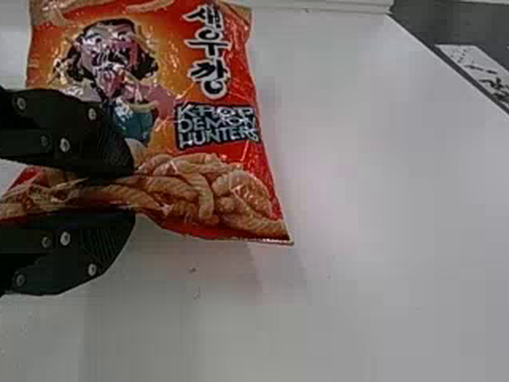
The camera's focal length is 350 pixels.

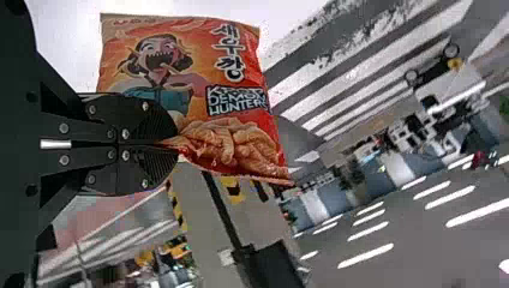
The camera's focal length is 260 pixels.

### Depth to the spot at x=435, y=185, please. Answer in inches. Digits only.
380.9

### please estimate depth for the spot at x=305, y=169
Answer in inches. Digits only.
381.7

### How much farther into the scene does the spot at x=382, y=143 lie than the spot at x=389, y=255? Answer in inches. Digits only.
166.5

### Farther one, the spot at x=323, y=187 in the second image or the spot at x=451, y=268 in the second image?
spot at x=323, y=187 in the second image

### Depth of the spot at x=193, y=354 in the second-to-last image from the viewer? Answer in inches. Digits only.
6.7

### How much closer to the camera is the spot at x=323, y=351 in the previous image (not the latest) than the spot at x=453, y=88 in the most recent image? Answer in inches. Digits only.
132.1

